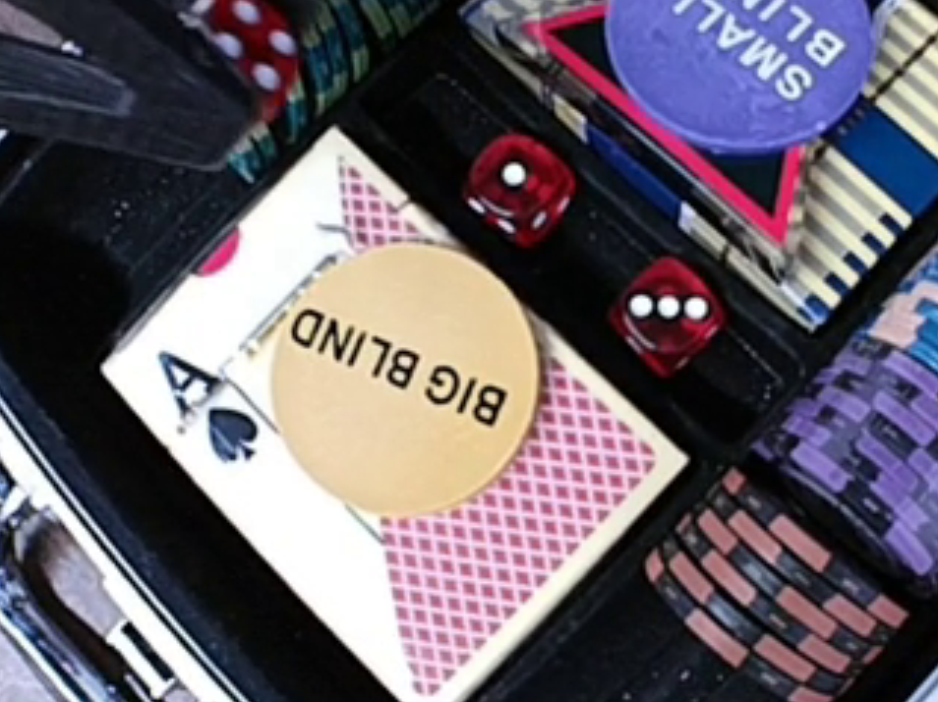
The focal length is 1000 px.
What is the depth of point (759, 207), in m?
0.16
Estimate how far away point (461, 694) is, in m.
0.16
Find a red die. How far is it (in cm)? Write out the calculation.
Pixel: (671, 314)
Edges: (634, 350), (703, 282)
Apparent span = √((703 − 634)² + (350 − 282)²) = 97 px
Physical span ≈ 1.7 cm
Distance from the camera = focal length × physical span ÷ apparent span = 1000 × 1.7 ÷ 97 = 17.5 cm
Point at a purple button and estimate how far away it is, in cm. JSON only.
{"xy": [741, 33], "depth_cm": 16.5}
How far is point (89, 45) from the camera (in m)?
0.10
